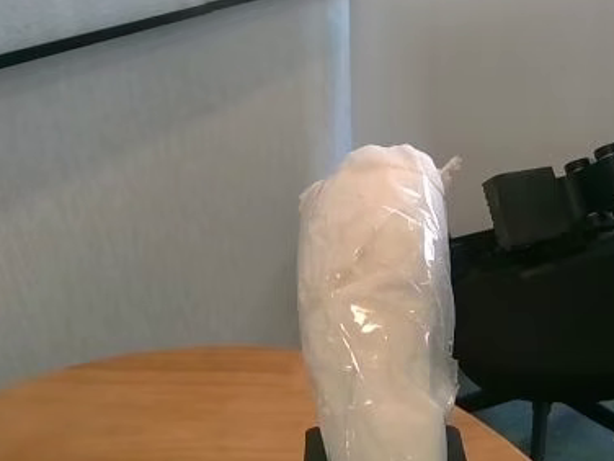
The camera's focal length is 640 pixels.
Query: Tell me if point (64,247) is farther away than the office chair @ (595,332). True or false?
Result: false
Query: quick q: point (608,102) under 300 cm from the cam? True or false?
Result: true
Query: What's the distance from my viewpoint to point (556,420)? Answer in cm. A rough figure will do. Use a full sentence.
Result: Along the camera's viewing axis, point (556,420) is 148 cm out.
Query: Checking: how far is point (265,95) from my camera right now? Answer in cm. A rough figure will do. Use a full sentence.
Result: From the viewpoint of this photo, point (265,95) is 99 cm away.
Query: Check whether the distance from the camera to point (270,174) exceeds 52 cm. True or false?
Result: true
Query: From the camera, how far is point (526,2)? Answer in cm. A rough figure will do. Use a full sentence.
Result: Point (526,2) is at a depth of 109 cm.
